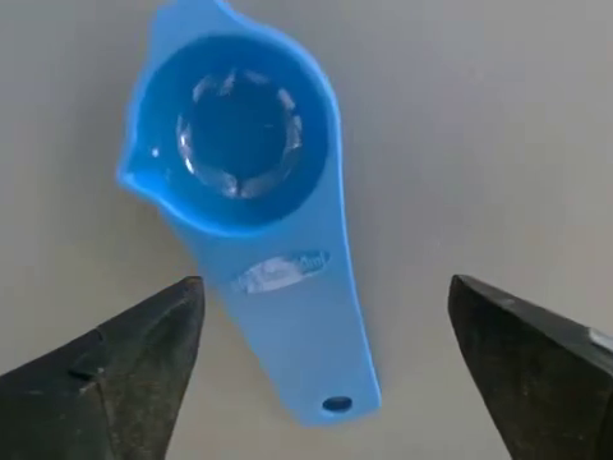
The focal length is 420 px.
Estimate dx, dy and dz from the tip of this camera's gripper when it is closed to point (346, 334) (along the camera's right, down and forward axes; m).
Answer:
(0.006, 0.018, 0.034)

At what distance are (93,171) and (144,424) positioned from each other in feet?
0.327

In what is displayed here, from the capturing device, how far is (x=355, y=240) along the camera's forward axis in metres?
0.142

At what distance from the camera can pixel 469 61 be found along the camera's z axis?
4.94 inches

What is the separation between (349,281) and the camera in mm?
134

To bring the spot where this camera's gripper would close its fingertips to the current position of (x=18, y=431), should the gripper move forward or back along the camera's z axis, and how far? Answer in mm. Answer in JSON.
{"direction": "back", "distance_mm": 65}

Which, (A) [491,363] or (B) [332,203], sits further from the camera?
(B) [332,203]

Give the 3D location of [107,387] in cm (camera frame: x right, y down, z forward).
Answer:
(-3.0, 2.4, 6.1)

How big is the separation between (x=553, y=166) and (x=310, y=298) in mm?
87

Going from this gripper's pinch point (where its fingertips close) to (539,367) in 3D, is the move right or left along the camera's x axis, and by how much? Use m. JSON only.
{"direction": "right", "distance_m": 0.033}

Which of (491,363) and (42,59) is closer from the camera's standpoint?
(491,363)

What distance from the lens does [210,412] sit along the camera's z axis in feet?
0.541

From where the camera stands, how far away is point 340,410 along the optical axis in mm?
159

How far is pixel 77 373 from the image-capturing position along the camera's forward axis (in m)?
0.059

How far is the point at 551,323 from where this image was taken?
7.8cm

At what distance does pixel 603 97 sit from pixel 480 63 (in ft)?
0.125

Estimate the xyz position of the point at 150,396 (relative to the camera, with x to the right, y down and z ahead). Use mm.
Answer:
(-29, 30, 75)

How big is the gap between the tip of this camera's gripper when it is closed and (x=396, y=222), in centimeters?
4.3

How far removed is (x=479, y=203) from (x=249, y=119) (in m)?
0.078

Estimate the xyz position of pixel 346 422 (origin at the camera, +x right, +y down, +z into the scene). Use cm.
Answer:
(1.6, 7.5, 16.1)

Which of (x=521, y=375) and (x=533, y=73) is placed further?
(x=533, y=73)

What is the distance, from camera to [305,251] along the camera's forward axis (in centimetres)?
12.7

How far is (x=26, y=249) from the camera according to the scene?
153 mm

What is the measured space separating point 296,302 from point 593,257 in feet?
0.325

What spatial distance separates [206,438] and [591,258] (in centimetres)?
15.8
